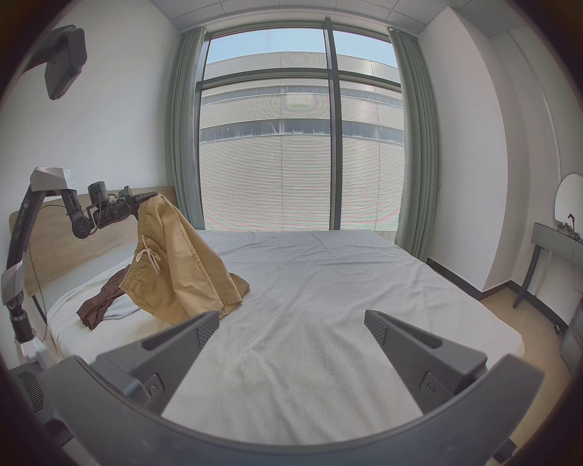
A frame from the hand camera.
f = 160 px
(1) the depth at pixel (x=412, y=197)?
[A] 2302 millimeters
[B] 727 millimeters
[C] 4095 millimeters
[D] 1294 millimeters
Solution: [D] 1294 millimeters
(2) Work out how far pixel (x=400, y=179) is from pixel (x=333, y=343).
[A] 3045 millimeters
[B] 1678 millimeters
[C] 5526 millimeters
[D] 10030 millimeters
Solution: [B] 1678 millimeters
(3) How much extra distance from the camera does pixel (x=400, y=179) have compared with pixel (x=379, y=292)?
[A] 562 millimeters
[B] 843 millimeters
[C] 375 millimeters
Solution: [B] 843 millimeters
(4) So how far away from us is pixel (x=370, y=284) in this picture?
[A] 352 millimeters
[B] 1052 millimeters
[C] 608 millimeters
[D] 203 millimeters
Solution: [C] 608 millimeters
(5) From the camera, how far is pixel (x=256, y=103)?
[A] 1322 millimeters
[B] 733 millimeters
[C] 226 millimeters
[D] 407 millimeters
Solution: [A] 1322 millimeters
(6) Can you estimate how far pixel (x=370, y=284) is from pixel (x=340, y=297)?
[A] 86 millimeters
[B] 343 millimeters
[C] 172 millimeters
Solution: [C] 172 millimeters
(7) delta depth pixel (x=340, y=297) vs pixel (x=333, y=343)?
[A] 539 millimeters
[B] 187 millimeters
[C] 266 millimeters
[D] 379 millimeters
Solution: [B] 187 millimeters
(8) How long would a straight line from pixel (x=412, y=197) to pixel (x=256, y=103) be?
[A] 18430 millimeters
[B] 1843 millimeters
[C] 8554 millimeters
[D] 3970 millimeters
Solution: [B] 1843 millimeters
